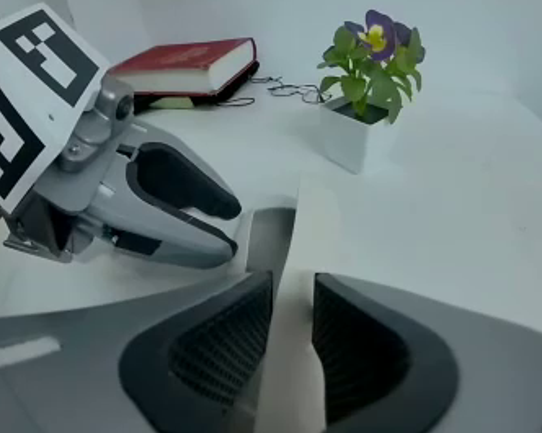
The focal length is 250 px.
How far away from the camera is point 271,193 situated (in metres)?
0.254

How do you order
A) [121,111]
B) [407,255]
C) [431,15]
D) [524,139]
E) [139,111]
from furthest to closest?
[139,111], [431,15], [524,139], [407,255], [121,111]

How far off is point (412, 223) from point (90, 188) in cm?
23.7

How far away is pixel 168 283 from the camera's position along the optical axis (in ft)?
0.656

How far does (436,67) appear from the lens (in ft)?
1.218

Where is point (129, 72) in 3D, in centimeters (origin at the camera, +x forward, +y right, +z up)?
(39.1, -28.0, 25.9)

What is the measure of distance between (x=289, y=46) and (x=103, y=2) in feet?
1.400

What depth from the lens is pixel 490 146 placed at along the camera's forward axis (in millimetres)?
245

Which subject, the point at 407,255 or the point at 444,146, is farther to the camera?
the point at 444,146

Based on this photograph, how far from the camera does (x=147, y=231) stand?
0.141 m

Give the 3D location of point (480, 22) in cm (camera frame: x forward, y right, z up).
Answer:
(27.1, 39.5, 34.5)

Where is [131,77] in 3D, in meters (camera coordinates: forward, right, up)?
(0.395, -0.276, 0.251)

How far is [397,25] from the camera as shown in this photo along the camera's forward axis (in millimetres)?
159

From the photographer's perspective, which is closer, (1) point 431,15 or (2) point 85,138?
(2) point 85,138

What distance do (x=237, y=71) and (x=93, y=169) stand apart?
379 millimetres

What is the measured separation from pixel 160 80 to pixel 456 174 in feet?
1.565

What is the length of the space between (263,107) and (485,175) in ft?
1.171

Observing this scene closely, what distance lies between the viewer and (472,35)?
296 millimetres

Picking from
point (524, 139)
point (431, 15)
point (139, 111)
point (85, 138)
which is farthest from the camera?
point (139, 111)

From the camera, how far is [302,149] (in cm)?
30.2

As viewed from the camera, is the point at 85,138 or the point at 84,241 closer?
the point at 85,138

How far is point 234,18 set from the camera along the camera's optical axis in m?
0.419

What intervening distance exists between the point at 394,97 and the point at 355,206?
107mm
